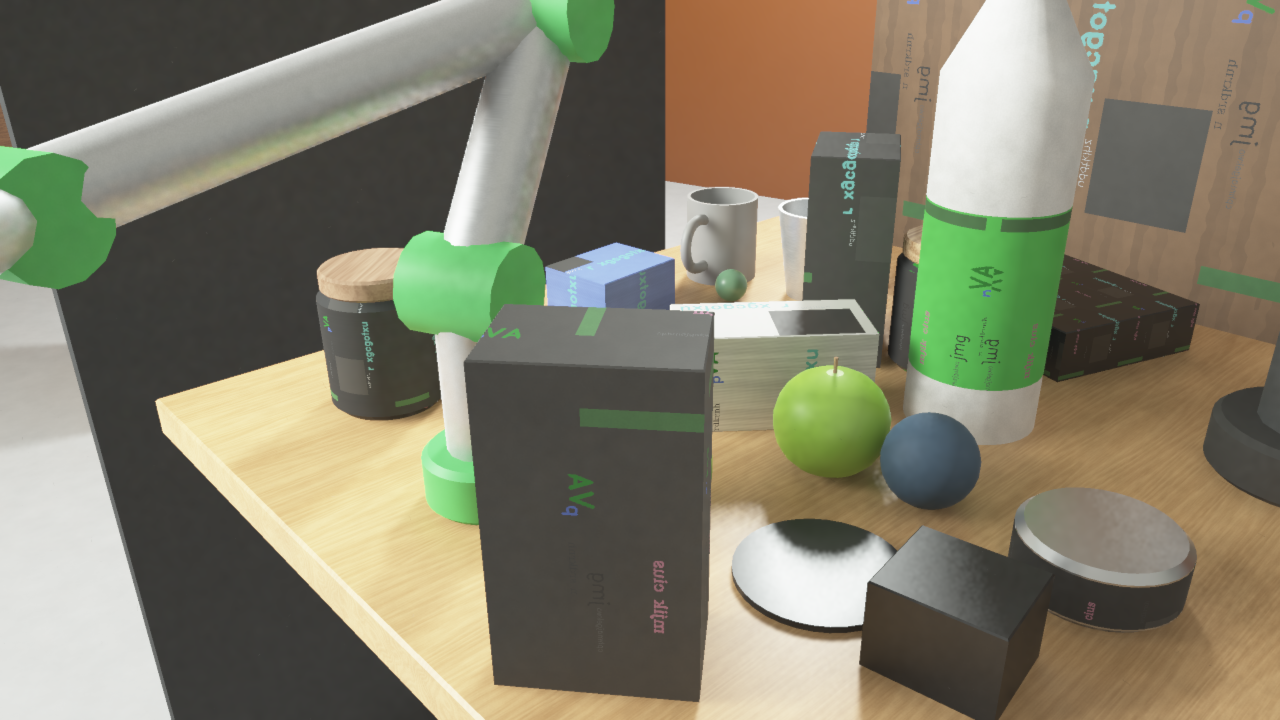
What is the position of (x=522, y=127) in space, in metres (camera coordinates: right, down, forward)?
(-0.064, -0.127, 0.533)

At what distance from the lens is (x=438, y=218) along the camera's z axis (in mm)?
1076

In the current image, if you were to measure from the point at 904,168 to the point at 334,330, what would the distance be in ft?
2.606

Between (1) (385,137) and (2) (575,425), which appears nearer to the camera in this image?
(2) (575,425)

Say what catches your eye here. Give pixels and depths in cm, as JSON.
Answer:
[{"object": "box", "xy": [955, 622], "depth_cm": 41.3}, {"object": "can", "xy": [1106, 558], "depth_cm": 47.1}]

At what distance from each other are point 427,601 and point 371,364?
21.3 centimetres

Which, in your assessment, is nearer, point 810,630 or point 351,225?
point 810,630

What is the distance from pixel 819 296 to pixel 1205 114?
0.490 m

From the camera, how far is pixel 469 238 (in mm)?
523

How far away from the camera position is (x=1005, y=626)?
407 millimetres

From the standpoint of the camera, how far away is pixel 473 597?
50.5 centimetres

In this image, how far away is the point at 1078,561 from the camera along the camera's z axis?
18.48 inches

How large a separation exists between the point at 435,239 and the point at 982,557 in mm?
323

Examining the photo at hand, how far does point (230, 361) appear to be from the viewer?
3.166 feet

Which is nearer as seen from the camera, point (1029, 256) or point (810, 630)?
point (810, 630)

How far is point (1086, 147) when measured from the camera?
3.385 feet

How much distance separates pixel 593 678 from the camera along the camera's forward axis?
43.7 centimetres

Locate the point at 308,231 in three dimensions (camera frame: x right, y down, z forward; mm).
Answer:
(-333, -129, 979)
